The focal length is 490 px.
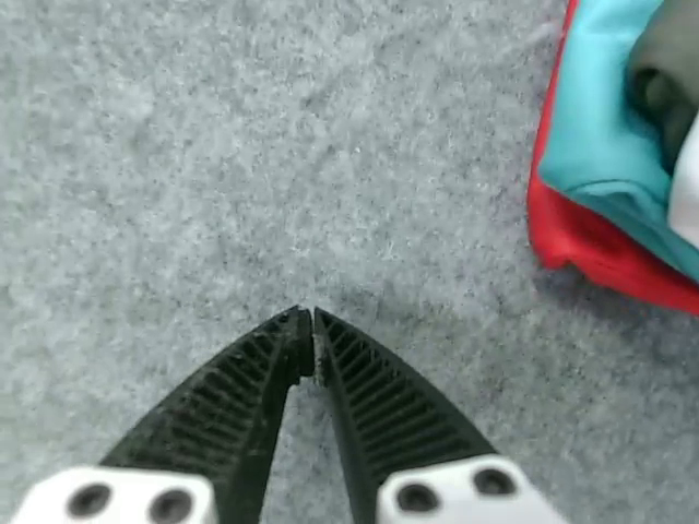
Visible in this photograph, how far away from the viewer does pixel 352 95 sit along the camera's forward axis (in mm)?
138

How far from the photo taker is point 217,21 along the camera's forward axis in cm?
13.5

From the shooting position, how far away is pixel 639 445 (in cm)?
14.5

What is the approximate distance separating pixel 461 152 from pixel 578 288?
0.171 feet

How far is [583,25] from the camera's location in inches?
4.75

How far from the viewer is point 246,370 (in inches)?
4.07

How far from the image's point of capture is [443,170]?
0.140m

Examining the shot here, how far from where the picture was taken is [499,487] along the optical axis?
0.078m

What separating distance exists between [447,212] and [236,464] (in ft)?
0.291

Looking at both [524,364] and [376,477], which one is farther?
[524,364]

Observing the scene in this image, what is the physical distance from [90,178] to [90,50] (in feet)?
0.111

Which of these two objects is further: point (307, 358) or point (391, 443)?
point (307, 358)

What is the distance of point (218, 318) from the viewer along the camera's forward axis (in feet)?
0.437

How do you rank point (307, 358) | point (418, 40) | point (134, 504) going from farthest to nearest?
point (418, 40), point (307, 358), point (134, 504)

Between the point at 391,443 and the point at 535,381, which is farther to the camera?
the point at 535,381

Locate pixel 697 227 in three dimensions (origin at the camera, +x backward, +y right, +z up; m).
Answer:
(-0.108, 0.077, 0.006)

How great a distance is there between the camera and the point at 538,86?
0.144m

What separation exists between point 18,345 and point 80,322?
0.016m

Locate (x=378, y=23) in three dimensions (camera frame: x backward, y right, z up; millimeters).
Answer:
(-139, 10, 65)

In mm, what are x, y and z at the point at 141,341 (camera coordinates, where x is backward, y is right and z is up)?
(-131, -53, -23)

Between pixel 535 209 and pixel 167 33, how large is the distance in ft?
0.361

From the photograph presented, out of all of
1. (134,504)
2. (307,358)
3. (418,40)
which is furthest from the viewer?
(418,40)
